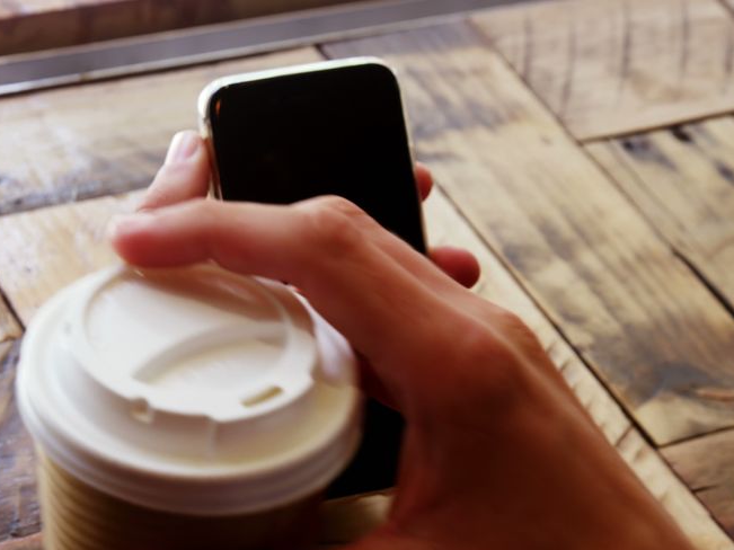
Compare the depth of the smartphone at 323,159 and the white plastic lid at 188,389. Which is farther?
The smartphone, by depth.

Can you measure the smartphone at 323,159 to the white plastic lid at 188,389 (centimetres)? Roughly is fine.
18cm or so.

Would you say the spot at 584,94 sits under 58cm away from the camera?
no

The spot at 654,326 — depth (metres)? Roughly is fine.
Roughly 0.86m.

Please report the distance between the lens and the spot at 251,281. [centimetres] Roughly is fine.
I'd estimate 57cm.

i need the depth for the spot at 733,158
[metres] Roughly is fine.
About 0.95m.

